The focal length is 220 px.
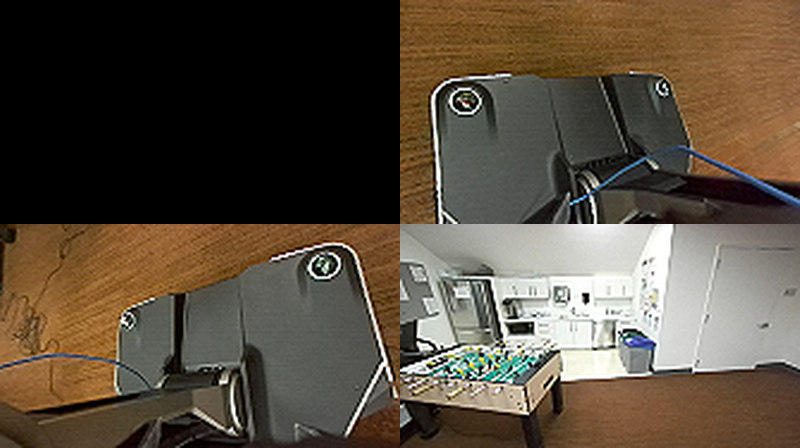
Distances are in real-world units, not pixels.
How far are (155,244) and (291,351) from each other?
721 mm

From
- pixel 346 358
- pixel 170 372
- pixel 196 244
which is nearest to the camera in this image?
pixel 346 358

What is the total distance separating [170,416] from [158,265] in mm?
721

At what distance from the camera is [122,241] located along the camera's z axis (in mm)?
1064

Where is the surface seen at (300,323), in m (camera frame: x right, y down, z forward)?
(0.201, -0.026, 0.425)

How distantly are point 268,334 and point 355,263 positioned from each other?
204mm

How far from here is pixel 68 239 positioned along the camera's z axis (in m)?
1.16

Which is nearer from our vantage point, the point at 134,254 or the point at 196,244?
the point at 196,244

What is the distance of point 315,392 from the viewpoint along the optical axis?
0.39 m

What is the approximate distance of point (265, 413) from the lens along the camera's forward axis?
414 mm

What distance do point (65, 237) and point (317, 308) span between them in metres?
1.32

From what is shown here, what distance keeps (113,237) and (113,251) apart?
72mm

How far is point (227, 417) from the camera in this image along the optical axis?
1.213 feet

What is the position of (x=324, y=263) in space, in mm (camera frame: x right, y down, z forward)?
(242, -140, 413)

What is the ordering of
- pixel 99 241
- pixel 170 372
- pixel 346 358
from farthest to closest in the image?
pixel 99 241 → pixel 170 372 → pixel 346 358

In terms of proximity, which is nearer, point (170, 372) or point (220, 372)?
point (220, 372)

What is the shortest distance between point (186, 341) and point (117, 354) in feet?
0.80

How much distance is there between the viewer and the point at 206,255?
745mm

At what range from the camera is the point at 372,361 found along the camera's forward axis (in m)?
0.36

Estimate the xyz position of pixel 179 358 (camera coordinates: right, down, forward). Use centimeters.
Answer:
(-5.3, 6.2, 57.9)

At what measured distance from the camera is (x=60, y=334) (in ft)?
3.52

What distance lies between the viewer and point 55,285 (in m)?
1.18

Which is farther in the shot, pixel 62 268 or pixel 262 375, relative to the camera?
pixel 62 268
